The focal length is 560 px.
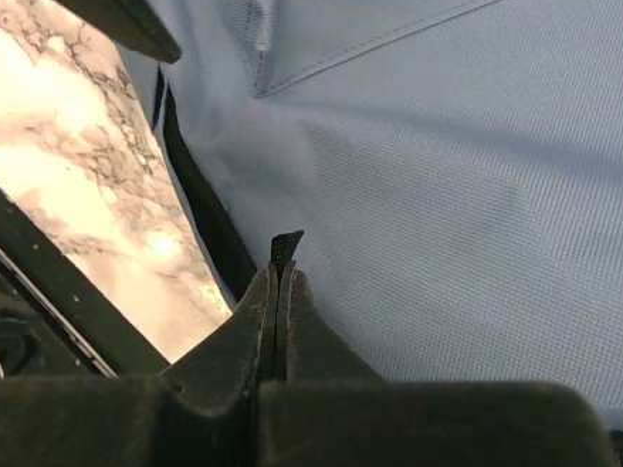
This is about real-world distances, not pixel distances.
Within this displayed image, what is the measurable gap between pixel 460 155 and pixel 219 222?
0.09 m

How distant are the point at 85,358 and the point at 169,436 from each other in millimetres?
310

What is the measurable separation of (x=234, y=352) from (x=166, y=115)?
0.14 m

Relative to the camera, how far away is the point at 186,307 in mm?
306

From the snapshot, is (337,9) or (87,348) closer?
(337,9)

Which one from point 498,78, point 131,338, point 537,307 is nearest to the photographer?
point 537,307

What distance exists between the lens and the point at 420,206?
0.17 metres

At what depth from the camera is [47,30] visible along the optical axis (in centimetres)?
34.1

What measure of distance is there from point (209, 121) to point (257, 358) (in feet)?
0.42

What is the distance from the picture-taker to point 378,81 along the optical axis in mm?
199

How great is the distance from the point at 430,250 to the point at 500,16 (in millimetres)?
96

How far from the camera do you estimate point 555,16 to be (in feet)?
0.64

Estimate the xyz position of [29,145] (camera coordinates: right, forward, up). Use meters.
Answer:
(-0.173, 0.336, 0.054)

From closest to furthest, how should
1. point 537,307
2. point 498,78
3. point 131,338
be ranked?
point 537,307
point 498,78
point 131,338

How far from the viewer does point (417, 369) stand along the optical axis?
0.548ft

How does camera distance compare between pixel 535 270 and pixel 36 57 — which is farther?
pixel 36 57

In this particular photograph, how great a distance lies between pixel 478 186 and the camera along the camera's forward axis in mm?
164

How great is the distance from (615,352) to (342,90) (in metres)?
0.12

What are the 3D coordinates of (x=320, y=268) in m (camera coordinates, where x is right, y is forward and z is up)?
(0.003, 0.183, -0.011)

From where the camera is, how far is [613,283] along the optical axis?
0.15 meters

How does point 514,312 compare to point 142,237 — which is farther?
point 142,237

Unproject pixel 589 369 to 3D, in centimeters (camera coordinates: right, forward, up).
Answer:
(7.4, 14.8, -3.6)

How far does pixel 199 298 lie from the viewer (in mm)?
305
